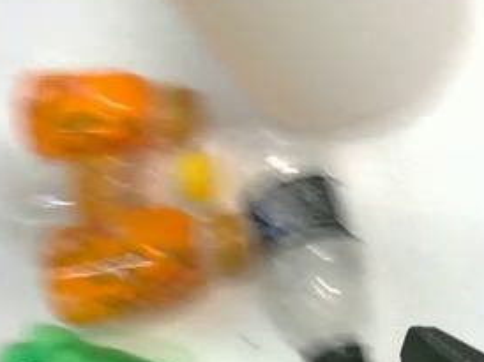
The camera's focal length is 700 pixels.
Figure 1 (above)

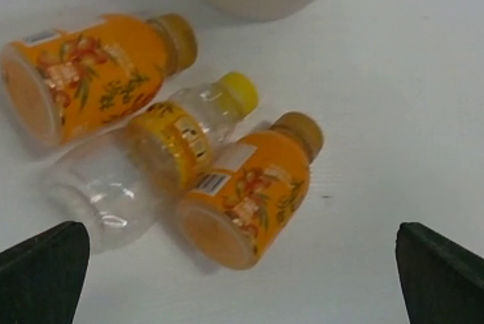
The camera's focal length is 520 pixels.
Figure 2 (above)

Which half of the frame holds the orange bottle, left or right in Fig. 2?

left

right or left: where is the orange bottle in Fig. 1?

left

